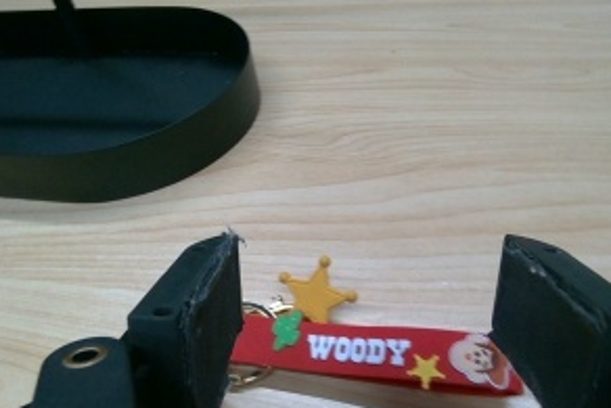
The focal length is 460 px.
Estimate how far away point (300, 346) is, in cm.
14.9
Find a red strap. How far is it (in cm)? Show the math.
Position in the image: (436, 360)
Edge pixels: (376, 379), (382, 327)
Size in the image = sqrt((382 - 376)^2 + (379 - 327)^2) = 52 px
True size: about 1.6 cm
Distance = focal length * true size / size in the image = 460 * 1.6 / 52 = 14.2 cm
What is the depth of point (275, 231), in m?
0.20
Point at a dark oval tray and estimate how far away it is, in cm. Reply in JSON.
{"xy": [72, 105], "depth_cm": 28.3}
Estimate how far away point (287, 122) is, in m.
0.25
